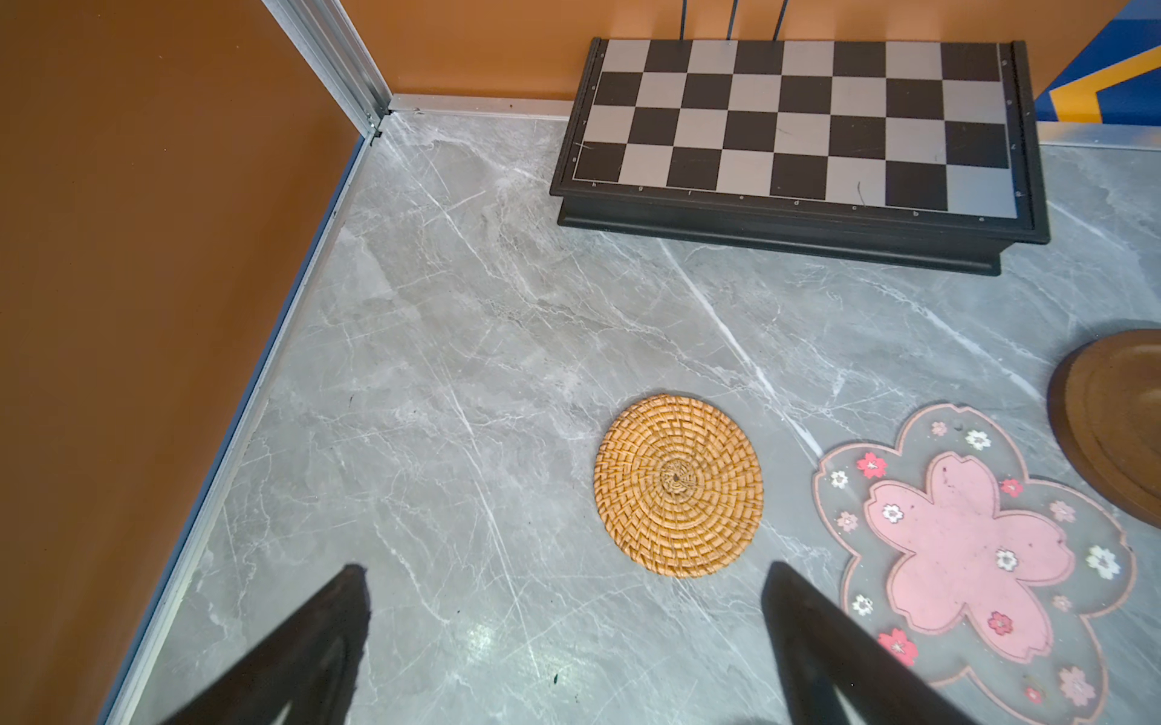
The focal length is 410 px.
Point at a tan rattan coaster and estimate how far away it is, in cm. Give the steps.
Pixel: (679, 474)
Endpoints: (594, 486), (762, 486)
Span in the image = 762 - 594 = 168 px
True span: about 10.7 cm
Distance = focal length * true span / span in the image = 410 * 10.7 / 168 = 26.1 cm
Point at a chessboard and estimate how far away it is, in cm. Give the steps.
Pixel: (816, 147)
Endpoints: (799, 251), (801, 41)
Span in the image = sqrt((801 - 799)^2 + (251 - 41)^2) = 210 px
True span: about 16.0 cm
Distance = focal length * true span / span in the image = 410 * 16.0 / 210 = 31.2 cm
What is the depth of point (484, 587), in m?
0.270
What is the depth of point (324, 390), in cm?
33.8
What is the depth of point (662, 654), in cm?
24.2
